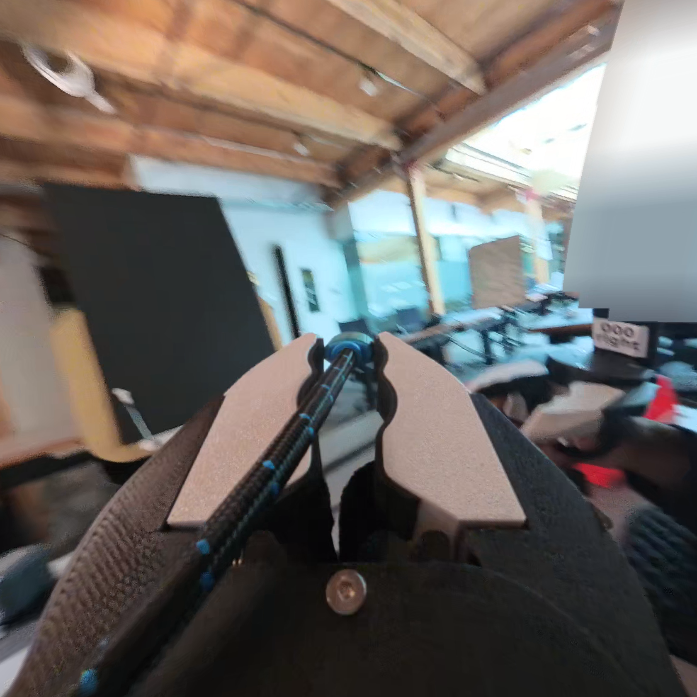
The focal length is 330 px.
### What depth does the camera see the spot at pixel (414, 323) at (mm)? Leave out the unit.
4600

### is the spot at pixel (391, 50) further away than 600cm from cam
nope

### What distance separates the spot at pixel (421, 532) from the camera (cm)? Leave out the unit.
6.7

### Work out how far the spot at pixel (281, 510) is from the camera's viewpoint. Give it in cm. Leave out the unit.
6.7

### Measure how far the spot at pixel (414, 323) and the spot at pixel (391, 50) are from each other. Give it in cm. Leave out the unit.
290.2

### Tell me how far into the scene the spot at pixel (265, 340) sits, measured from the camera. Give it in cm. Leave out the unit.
65.8

